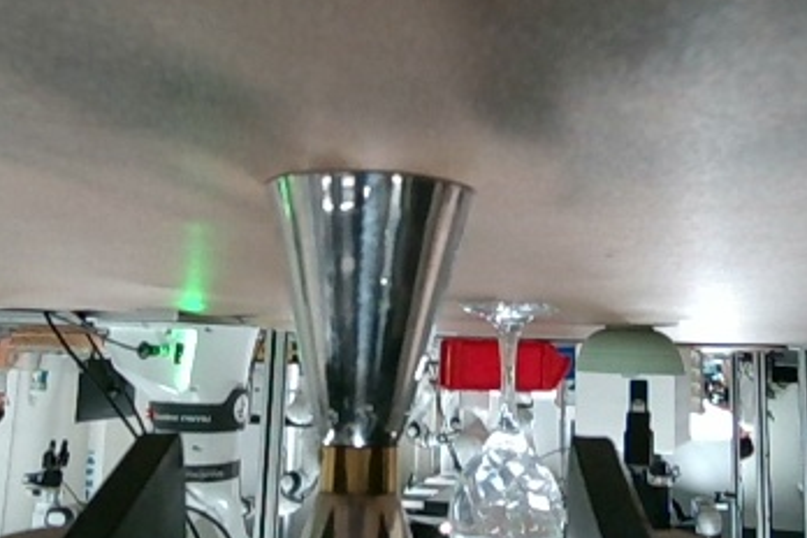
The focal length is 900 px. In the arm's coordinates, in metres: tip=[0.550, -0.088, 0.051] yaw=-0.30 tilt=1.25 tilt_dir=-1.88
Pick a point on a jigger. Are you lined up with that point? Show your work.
Jigger: pixel (358, 390)
Going straight down, the gripper lands at: (373, 485)
Gap right in the picture ~ -0.003 m
Gap up in the picture ~ 0.002 m
Picture right, in the arm's axes = (cos(yaw), sin(yaw)) = (cos(-0.30), sin(-0.30)) = (0.955, -0.296)
Picture up, in the arm's axes = (-sin(yaw), cos(yaw)) = (0.296, 0.955)
Move = gap right * picture right + gap up * picture up = -0.003 * (0.955, -0.296) + 0.002 * (0.296, 0.955) = (-0.002, 0.003) m
New position = tip + move = (0.550, -0.088) + (-0.002, 0.003) = (0.548, -0.085) m
Distance to move = sqrt((-0.002)**2 + 0.003**2) = 0.004 m
Lined up (within 0.02 m)? 0.004 < 0.02, so yes
